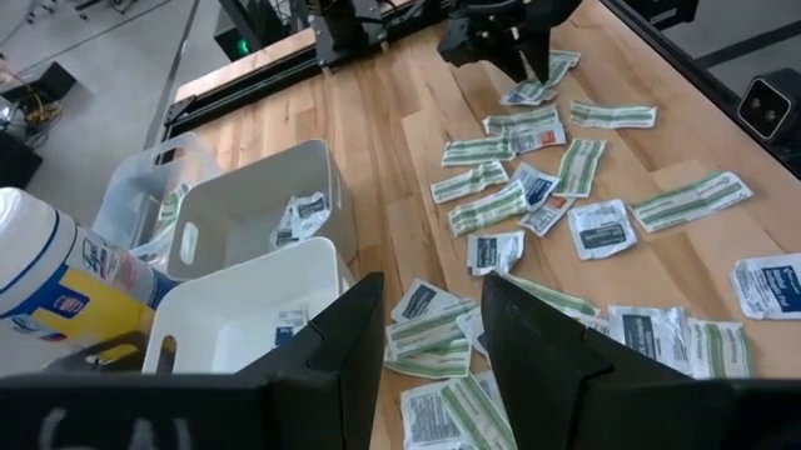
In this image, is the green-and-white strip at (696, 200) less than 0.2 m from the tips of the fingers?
no
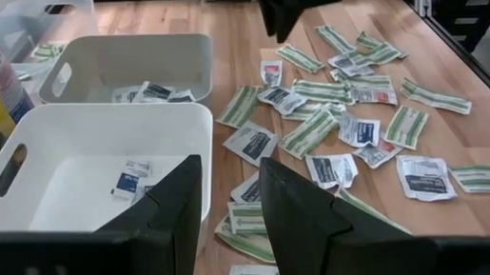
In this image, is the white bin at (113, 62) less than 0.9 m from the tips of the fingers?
yes
